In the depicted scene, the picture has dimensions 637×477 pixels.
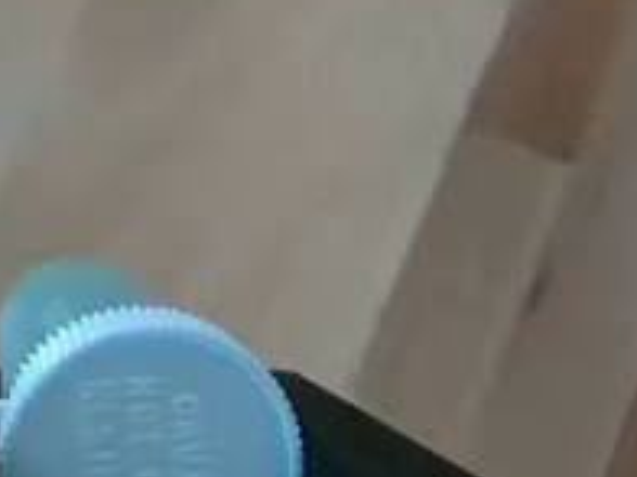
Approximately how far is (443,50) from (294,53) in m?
0.029

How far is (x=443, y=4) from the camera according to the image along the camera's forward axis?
0.223 metres

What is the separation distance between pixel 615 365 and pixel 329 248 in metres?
0.191

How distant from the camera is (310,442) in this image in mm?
91

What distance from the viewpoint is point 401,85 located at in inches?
8.65

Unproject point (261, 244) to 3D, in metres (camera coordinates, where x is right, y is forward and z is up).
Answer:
(-0.012, 0.213, -0.001)

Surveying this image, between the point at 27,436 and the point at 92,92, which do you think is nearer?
the point at 27,436

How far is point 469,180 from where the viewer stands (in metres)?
0.375

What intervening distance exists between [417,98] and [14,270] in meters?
0.087

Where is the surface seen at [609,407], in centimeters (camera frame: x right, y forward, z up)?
(9.1, 37.6, -5.5)

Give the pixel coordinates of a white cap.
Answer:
[138, 468]

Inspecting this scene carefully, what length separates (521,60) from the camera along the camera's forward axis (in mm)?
382

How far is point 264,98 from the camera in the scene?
21.5 cm

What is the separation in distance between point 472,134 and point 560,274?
54 mm

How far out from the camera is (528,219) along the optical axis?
0.377 m

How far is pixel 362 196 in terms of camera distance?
0.711ft

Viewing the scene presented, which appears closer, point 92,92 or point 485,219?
point 92,92
